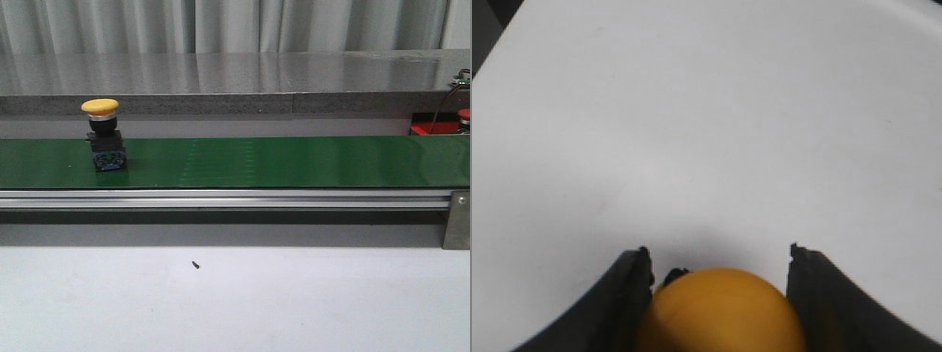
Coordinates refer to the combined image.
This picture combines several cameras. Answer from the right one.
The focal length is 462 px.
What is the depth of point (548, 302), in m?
0.18
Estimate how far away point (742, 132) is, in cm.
20.0
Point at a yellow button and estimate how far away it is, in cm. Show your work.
Position in the image: (721, 343)
Edges: (637, 346), (804, 346)
Apparent span = 804 - 637 = 167 px
Actual span ~ 3.8 cm
Depth = focal length * actual span / apparent span = 462 * 3.8 / 167 = 10.5 cm
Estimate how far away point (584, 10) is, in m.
0.20
